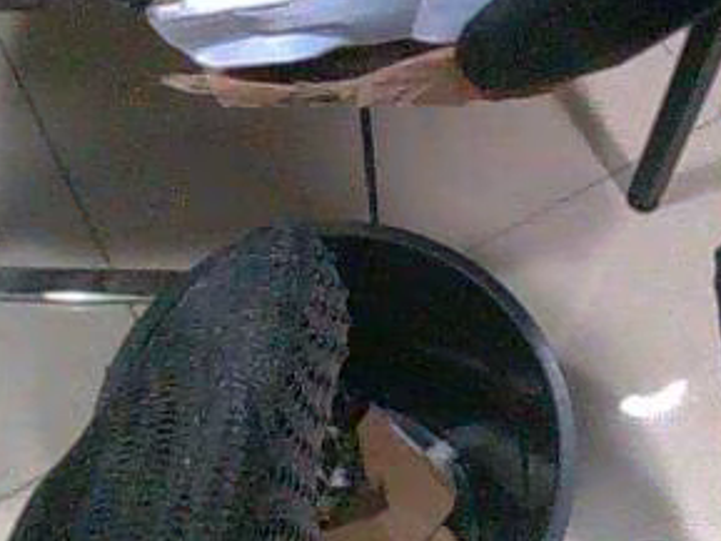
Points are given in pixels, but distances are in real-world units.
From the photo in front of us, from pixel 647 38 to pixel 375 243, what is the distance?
39.3cm

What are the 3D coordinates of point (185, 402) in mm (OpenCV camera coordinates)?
(-12, 9, 73)

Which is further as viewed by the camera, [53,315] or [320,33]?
[53,315]

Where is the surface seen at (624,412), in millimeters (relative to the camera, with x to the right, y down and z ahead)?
(204, 108, 782)

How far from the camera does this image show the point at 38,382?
804 mm

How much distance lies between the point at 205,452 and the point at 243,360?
0.012m

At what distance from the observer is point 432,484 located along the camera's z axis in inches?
27.94

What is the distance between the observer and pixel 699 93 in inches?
28.50

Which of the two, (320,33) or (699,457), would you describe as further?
(699,457)

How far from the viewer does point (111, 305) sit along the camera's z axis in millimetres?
832

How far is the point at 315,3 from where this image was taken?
0.195 meters

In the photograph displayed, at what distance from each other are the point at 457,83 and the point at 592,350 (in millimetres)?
621

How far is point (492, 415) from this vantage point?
0.645 metres

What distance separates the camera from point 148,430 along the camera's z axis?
0.071 meters

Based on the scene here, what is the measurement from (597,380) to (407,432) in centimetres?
16.6

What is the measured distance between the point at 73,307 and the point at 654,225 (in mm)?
478

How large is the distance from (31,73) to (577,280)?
511 millimetres

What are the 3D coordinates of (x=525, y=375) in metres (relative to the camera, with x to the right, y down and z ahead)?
(0.093, 0.058, 0.574)

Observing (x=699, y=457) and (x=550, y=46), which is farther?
(x=699, y=457)

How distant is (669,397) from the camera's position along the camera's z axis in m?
0.786

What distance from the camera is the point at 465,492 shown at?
71.0 centimetres
